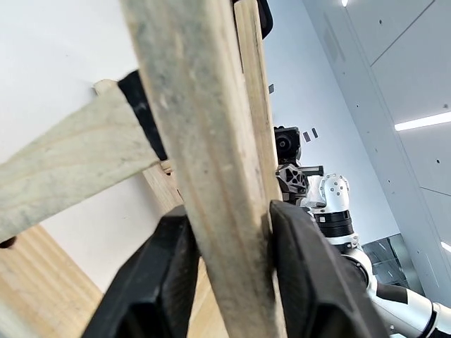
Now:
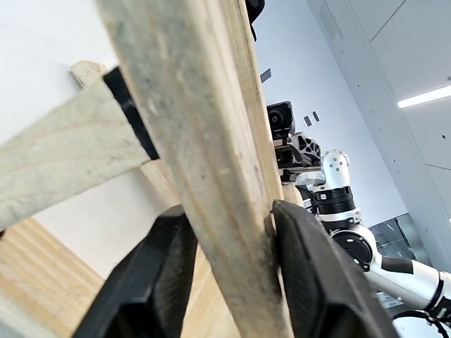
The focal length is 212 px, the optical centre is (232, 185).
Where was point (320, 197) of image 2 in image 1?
[319, 220]
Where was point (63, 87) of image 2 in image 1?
[84, 103]
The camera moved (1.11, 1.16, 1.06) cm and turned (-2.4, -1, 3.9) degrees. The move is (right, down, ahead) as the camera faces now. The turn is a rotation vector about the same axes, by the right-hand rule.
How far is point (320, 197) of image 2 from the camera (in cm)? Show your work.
Match in image 1: (319, 220)
Lens distortion: small
Corrected for the turn = (319, 220) rotated by (2.4, 1, -3.9) degrees = (325, 205)
Parallax in y = 205 - 197 = 8 px, too small to triangulate
Depth by eye ≈ 32.9 cm
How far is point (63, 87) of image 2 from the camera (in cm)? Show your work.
Match in image 1: (84, 103)
Lens distortion: small
Corrected for the turn = (84, 103) rotated by (2.4, 1, -3.9) degrees = (82, 104)
Parallax in x = 82 - 63 = 19 px
Pixels from centre = 82 - 232 = -150 px
Depth = (focal length × move right - pixels from centre × move ahead) / parallax = (212 × 1.11 - (-150) × 1.06) / 19 = (235.32 - (-159)) / 19 = 394.32 / 19 = 20.8 cm
